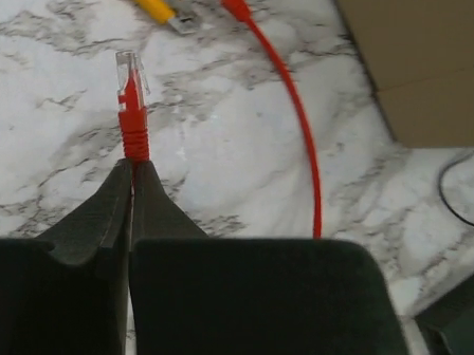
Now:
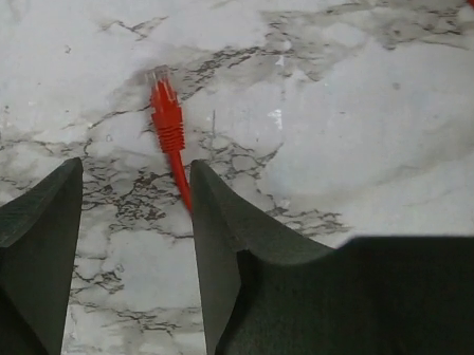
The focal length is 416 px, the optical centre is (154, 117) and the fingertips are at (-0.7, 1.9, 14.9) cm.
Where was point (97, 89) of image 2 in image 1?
[40, 154]
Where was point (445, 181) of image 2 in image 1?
[304, 176]
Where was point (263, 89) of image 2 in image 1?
[167, 133]
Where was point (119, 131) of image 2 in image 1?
[63, 185]
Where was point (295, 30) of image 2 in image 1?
[183, 85]
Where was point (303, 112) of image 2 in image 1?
[198, 145]
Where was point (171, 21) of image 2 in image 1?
[90, 92]
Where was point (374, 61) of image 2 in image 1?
[241, 100]
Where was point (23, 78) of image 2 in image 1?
out of view
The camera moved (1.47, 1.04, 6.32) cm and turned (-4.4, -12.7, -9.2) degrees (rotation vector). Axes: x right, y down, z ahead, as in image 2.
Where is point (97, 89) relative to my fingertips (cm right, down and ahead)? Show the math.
In image 1: (40, 154)
Lens distortion: small
Corrected for the turn = (40, 154) rotated by (4.4, 12.7, 9.2) degrees = (133, 110)
Parallax in x = 133 - 97 = 36 px
Pixels from centre = 133 - 154 = -21 px
Depth = (focal length × move right - pixels from centre × move ahead) / parallax = (416 × 1.47 - (-21) × 6.32) / 36 = (611.52 - (-132.72)) / 36 = 744.24 / 36 = 20.7 cm
Right of the camera = (x - centre x) × depth / focal length = (97 - 154) × 20.7 / 416 = -2.8 cm
Down from the camera = (y - centre y) × depth / focal length = (89 - 117) × 20.7 / 416 = -1.4 cm
Offset = (right, down, depth) - fingertips = (-2.8, -1.4, 20.7) - (-0.7, 1.9, 14.9) = (-2.1, -3.3, 5.8) cm
Between the fingers? no
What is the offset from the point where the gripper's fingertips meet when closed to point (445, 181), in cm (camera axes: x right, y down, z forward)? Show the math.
In image 1: (304, 176)
Lens distortion: too large to triangulate
Depth ≈ 22.5 cm
Right of the camera ≈ 16.0 cm
Down from the camera ≈ 3.5 cm
Offset = (right, down, depth) - fingertips = (16.0, 3.5, 22.5) - (-0.7, 1.9, 14.9) = (16.7, 1.6, 7.6) cm
Between the fingers? no
